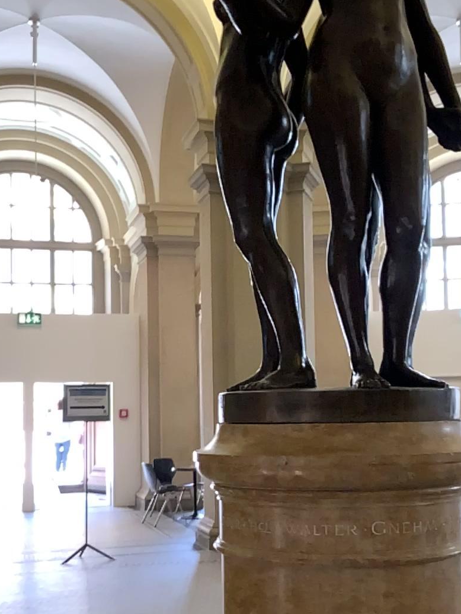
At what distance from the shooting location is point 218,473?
161cm

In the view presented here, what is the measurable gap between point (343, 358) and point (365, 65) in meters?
0.49

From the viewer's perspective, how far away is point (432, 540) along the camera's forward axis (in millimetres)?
1533

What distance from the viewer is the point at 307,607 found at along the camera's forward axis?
1.50 metres

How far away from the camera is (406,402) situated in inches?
61.0

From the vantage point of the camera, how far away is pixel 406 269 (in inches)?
63.8

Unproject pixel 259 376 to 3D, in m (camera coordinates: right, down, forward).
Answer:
(0.05, 0.12, 1.67)

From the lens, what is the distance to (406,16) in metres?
1.68

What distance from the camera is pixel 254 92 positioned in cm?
171

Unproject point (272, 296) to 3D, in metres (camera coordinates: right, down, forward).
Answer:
(0.08, -0.02, 1.72)

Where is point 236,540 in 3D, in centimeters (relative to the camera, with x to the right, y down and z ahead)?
(1, 39, 158)

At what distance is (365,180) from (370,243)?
0.10 m

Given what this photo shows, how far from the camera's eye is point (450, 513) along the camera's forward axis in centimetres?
158

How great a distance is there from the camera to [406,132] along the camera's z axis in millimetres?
1645
